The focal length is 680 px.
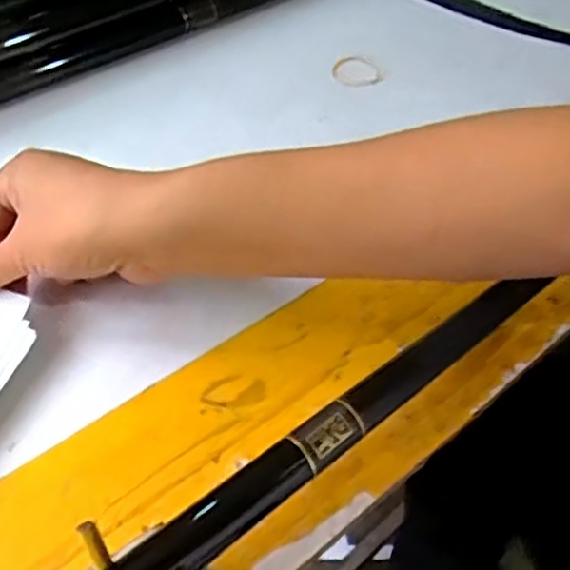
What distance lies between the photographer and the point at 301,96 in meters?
0.507

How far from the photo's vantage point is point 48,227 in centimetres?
30.7

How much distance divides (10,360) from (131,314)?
0.216 feet

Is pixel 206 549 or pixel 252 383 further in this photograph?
pixel 252 383

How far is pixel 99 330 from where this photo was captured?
0.366m

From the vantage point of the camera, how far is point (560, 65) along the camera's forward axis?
1.838 feet

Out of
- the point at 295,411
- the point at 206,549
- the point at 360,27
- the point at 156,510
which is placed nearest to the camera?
the point at 206,549

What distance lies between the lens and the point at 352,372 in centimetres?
35.7

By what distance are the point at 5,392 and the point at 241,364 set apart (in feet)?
0.380

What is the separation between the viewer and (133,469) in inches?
12.48

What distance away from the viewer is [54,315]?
36.8 cm

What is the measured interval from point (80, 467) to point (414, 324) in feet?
0.624

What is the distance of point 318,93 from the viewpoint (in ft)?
1.680

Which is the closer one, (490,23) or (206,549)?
(206,549)

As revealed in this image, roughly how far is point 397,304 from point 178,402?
0.135 metres

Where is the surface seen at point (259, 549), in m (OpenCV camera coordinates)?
(-0.011, 0.116, 0.301)

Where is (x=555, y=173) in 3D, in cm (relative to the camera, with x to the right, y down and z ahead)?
(11.2, -4.6, 27.7)

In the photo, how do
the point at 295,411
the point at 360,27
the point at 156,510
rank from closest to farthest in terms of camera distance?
the point at 156,510 → the point at 295,411 → the point at 360,27

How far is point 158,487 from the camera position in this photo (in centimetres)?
31.3

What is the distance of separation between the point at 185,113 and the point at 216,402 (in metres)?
0.236

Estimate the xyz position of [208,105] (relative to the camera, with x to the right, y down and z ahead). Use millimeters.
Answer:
(-55, -131, 491)

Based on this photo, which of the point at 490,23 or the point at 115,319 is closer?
the point at 115,319

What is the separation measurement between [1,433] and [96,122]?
231 millimetres
